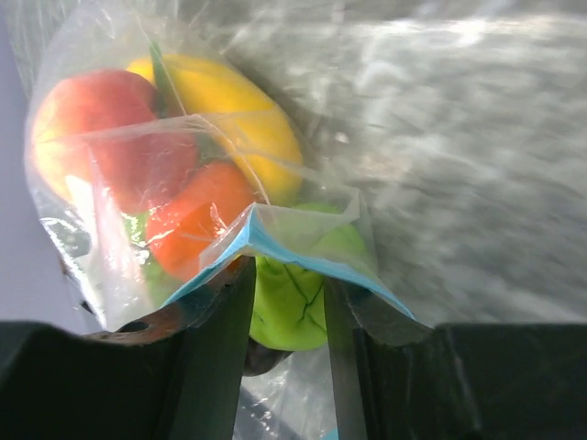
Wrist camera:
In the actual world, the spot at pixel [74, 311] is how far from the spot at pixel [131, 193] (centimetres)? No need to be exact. My estimate is 64 cm.
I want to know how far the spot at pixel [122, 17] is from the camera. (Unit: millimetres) That's 265 mm.
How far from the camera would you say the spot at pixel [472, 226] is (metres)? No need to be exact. About 0.15 m.
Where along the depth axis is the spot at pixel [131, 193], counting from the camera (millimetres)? 178 mm or so.
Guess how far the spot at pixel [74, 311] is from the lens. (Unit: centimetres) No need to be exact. The spot at pixel [74, 311] sits about 68 cm away.
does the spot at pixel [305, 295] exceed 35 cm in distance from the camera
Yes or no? no
